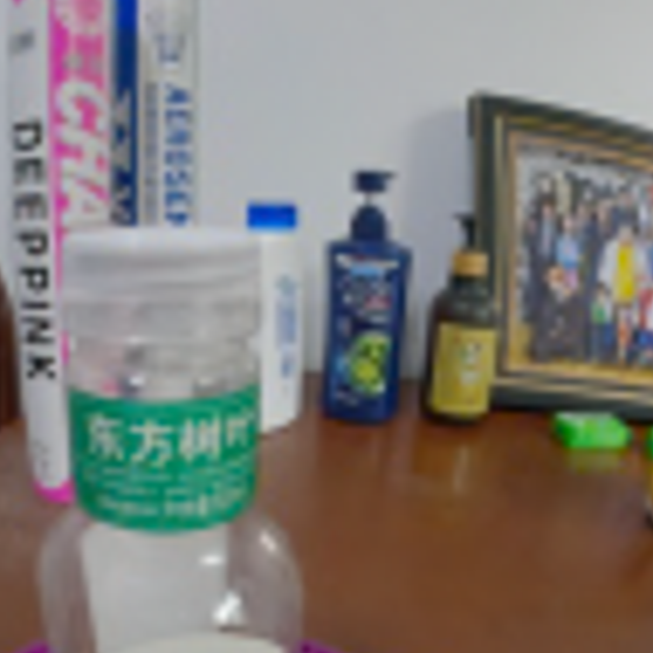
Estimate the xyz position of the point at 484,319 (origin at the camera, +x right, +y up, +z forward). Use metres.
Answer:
(0.152, 0.010, 0.561)

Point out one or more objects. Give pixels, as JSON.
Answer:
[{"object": "clear plastic water bottle", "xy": [182, 512]}]

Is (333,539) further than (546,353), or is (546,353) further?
(546,353)

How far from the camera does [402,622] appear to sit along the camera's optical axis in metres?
0.292

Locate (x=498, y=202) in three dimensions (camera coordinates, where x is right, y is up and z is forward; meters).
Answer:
(0.192, 0.137, 0.631)

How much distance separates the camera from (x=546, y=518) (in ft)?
1.364

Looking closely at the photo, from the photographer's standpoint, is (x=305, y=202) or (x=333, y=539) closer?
(x=333, y=539)

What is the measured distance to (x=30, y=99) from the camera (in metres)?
0.316

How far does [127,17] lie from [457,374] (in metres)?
0.420

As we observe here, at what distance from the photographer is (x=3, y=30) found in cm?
65.0

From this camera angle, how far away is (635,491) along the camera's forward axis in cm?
47.0

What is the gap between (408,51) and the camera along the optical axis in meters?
0.662

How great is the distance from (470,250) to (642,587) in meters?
0.344

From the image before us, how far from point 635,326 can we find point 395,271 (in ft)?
1.072

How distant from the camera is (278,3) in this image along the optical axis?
0.651 m

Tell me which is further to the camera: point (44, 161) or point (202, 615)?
point (44, 161)

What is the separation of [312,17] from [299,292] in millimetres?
363

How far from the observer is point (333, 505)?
1.355ft
